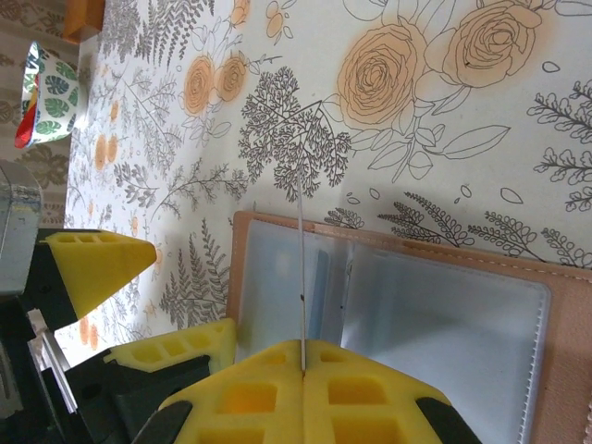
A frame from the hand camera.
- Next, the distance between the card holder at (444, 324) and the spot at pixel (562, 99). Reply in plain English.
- Between the card holder at (444, 324) and the spot at pixel (562, 99), the distance is 74 mm.
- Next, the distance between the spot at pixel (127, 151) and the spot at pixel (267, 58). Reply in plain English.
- Between the spot at pixel (127, 151) and the spot at pixel (267, 58), the distance is 206 mm.
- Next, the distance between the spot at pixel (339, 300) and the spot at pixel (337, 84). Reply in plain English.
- Between the spot at pixel (339, 300) and the spot at pixel (337, 84), the distance is 92 mm.
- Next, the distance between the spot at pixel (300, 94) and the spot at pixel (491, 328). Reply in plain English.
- Between the spot at pixel (300, 94) and the spot at pixel (491, 328), the distance is 127 mm.
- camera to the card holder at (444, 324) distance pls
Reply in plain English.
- The distance between the camera and the card holder at (444, 324) comes out to 118 mm.
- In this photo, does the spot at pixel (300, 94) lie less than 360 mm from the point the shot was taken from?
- Yes.
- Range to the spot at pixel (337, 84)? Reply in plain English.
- The depth of the spot at pixel (337, 84) is 156 mm.
